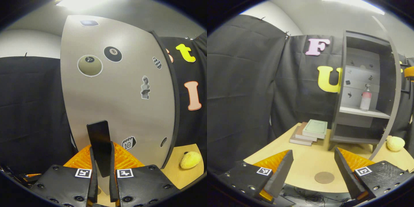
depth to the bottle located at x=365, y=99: 20.0 inches.
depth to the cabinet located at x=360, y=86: 27.5 inches.
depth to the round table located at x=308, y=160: 17.6 inches.
